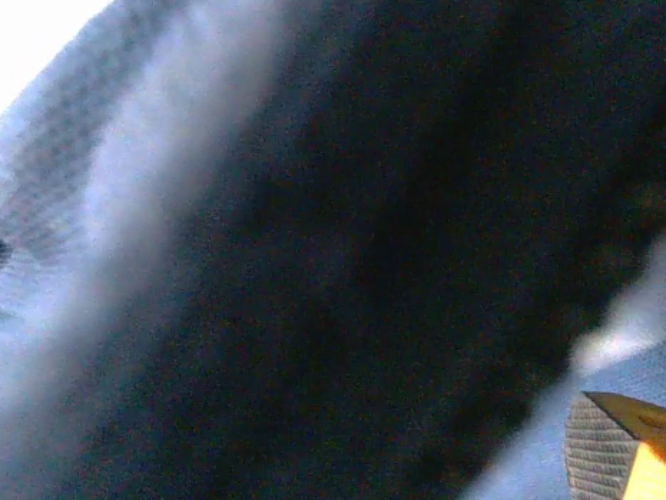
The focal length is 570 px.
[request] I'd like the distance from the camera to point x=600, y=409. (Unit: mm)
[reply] 82 millimetres
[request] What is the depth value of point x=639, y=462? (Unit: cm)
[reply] 7.2 centimetres
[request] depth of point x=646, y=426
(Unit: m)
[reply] 0.078 metres
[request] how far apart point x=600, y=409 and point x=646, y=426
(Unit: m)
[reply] 0.006 metres
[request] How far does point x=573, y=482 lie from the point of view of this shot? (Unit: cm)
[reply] 9.3 centimetres
